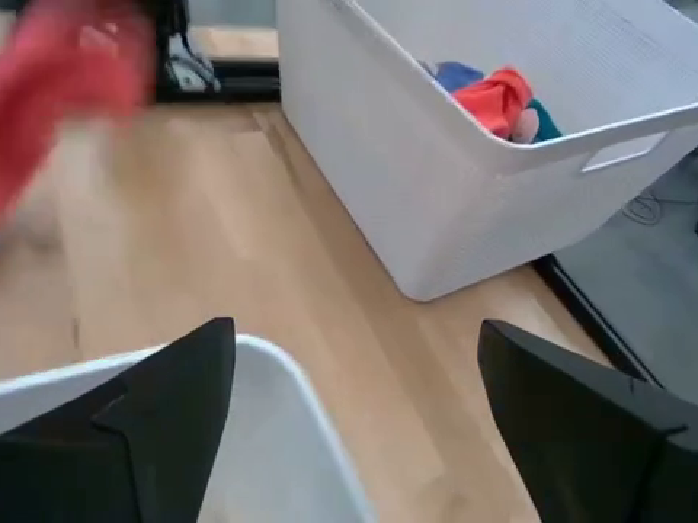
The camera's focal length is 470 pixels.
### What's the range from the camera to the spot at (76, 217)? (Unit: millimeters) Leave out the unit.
416

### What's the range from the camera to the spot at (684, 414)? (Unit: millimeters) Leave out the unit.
67

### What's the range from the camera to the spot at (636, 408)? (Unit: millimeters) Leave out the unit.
67

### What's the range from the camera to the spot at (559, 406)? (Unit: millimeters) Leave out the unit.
80

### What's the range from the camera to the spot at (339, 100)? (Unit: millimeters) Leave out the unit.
433

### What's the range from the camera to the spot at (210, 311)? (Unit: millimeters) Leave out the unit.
401

